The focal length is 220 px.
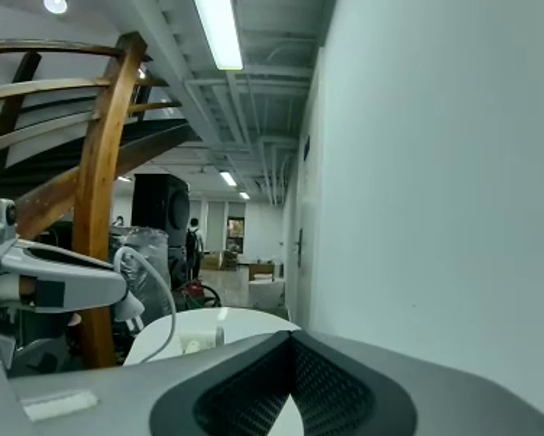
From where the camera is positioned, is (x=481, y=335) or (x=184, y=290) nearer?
(x=481, y=335)

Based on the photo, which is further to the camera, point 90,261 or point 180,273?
point 180,273

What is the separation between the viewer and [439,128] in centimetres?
22.5

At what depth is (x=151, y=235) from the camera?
1.666m

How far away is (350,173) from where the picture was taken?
57.7 centimetres

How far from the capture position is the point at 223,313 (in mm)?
853

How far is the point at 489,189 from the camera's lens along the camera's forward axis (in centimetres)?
15.1

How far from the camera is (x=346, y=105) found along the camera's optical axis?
0.624 metres

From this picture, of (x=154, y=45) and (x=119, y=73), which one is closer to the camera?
(x=119, y=73)

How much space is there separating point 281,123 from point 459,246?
2451mm

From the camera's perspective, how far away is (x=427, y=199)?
0.826ft

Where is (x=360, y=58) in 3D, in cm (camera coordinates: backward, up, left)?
(-49.0, 43.2, -23.1)

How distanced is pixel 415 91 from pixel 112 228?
6.095ft

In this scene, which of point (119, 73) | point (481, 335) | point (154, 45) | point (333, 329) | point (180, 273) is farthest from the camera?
point (180, 273)

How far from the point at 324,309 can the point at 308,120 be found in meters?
1.336

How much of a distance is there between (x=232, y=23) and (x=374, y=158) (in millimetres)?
1157

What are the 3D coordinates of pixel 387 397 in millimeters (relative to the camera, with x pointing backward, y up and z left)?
(-51, -57, -35)

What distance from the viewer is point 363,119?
488 millimetres

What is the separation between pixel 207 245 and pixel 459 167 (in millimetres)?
4536

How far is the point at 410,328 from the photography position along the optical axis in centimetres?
26.0

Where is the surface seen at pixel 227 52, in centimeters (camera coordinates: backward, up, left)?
(-119.5, 103.2, 29.2)

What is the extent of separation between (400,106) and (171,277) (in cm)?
265.8

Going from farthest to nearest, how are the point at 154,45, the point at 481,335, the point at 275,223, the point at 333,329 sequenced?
the point at 275,223, the point at 154,45, the point at 333,329, the point at 481,335
